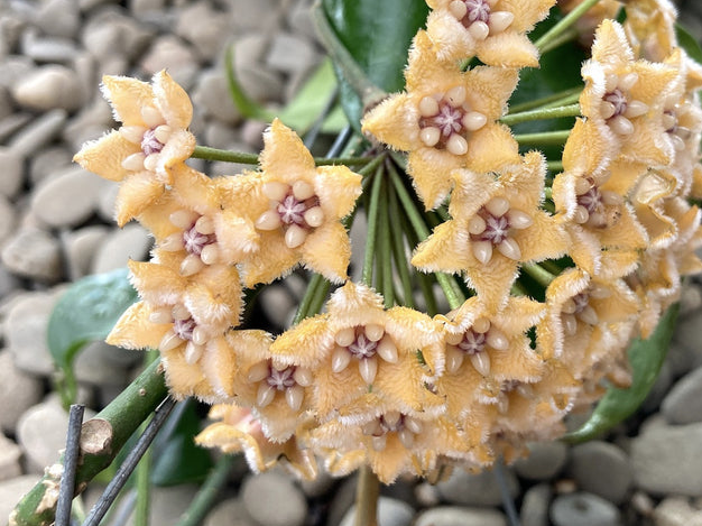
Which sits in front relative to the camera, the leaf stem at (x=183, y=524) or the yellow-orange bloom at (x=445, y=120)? the yellow-orange bloom
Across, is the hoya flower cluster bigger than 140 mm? nope
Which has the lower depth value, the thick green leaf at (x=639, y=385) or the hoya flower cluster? the hoya flower cluster
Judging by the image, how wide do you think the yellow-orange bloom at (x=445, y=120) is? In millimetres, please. 19 mm
